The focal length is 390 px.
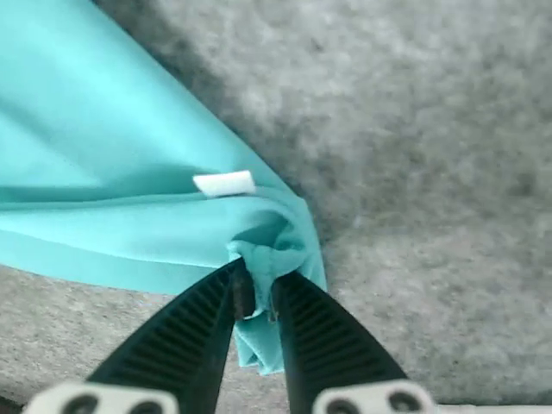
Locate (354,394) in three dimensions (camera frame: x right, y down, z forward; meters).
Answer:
(0.014, 0.036, 0.075)

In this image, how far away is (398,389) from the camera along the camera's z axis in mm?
76

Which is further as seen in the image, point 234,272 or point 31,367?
point 31,367

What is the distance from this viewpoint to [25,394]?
24.5cm

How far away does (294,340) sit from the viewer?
0.318 ft

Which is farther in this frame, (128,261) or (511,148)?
(128,261)

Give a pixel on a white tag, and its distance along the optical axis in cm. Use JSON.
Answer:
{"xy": [223, 183], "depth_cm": 11.6}

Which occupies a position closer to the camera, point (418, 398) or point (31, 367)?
point (418, 398)

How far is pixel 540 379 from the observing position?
0.17 m

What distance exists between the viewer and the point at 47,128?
0.11 metres

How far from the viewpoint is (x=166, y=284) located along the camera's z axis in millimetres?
149

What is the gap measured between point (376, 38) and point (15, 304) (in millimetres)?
195

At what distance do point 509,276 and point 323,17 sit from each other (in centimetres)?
10.6

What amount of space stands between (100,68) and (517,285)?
0.15m

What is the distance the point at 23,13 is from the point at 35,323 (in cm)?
15.6

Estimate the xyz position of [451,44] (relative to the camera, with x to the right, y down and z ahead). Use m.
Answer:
(0.040, -0.039, 0.094)

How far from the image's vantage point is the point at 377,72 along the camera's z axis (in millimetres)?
100

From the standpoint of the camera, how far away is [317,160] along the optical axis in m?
0.12
